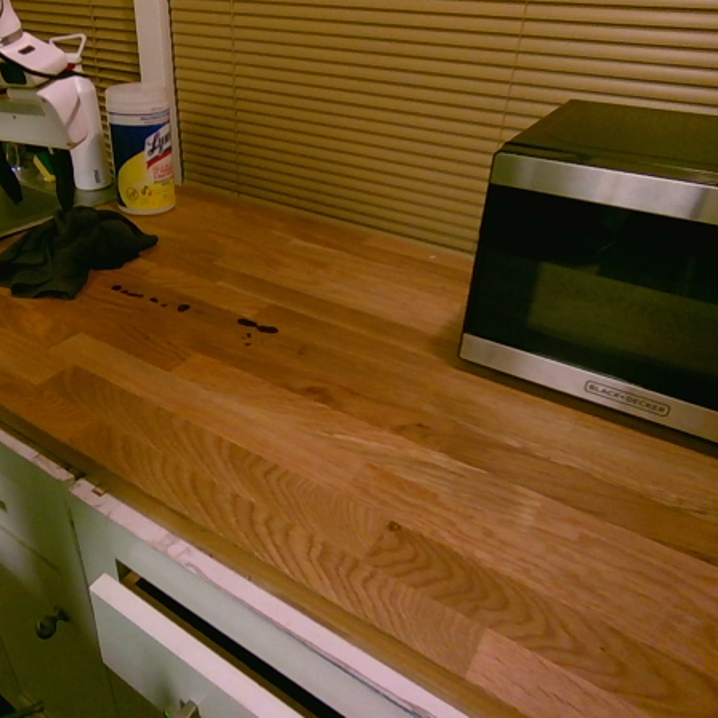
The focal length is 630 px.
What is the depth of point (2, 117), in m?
0.755
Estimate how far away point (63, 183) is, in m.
0.800
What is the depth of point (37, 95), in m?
0.701
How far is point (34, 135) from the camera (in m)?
0.752
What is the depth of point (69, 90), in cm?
72.1
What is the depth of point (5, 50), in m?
0.690
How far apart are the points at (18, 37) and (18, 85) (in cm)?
5.8
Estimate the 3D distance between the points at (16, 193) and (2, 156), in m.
0.054
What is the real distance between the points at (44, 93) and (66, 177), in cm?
12.4
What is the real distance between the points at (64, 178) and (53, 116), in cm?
9.8
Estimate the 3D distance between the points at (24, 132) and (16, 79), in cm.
7.7
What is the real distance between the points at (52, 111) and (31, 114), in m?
0.040
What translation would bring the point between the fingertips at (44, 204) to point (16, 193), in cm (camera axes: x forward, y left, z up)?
0.5, 3.9, 1.6
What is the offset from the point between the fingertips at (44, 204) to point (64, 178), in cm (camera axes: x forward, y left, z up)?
-5.2, -4.5, 2.2
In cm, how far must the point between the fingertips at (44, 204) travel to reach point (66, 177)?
7.2
